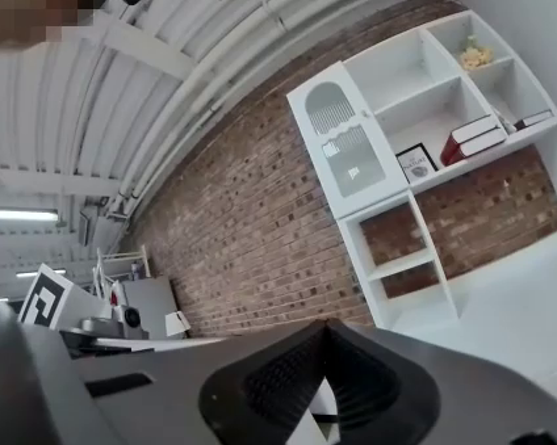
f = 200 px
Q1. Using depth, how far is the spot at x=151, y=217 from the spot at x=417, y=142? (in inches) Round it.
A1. The distance is about 116 inches.

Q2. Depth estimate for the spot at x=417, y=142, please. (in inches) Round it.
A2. That's 29 inches.

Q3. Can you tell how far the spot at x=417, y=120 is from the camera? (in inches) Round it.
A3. The depth is 28 inches.

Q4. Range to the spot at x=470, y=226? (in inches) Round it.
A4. About 25 inches from the camera.

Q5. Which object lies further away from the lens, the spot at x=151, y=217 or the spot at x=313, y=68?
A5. Looks like the spot at x=151, y=217.

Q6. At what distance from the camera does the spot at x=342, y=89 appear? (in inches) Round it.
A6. Roughly 28 inches from the viewpoint.

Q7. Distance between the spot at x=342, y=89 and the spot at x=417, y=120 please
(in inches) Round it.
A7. roughly 15 inches

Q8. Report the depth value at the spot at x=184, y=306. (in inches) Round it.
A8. It's 81 inches away.

